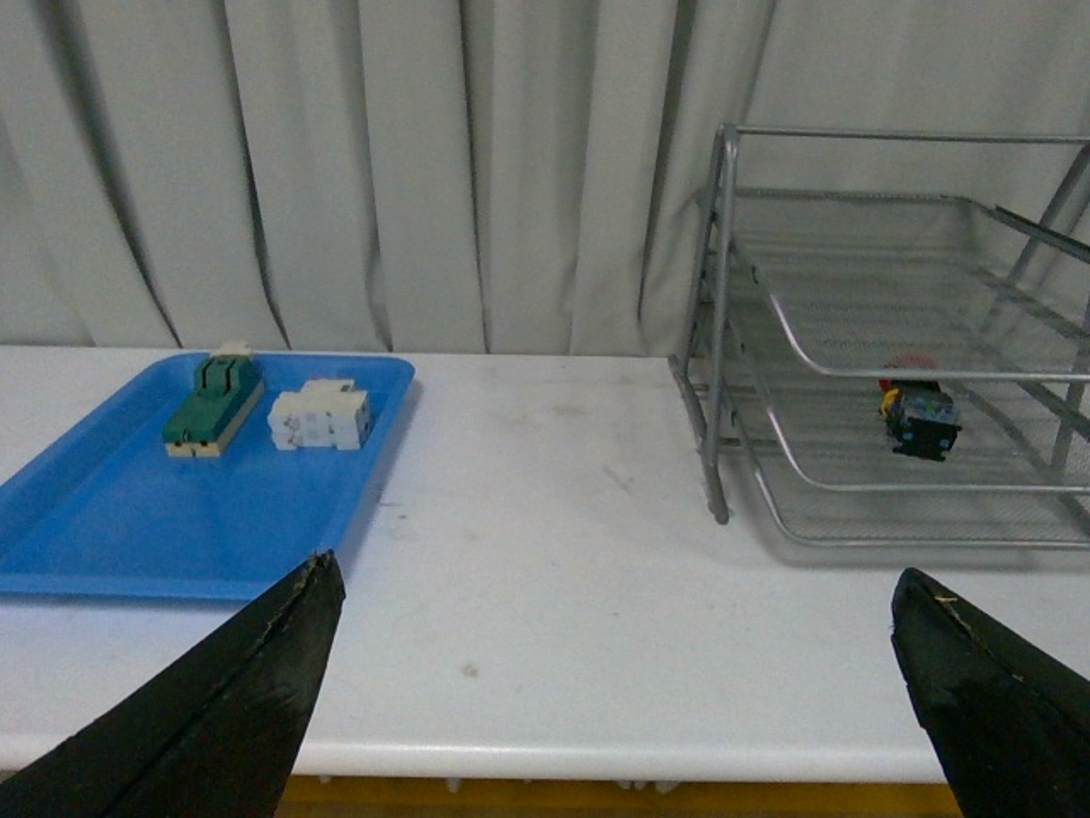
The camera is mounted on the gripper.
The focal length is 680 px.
Q: Before the grasp: does the white terminal block seen at column 319, row 420 fit within a 0.17m grip aperture?
A: yes
Q: How far is the green-and-cream switch block seen at column 213, row 404 from me, looking through this camera, in metres? Just the number.
A: 0.591
Q: Sanity check: how long is the green-and-cream switch block seen at column 213, row 404 really, in metres? Just the number.
A: 0.111
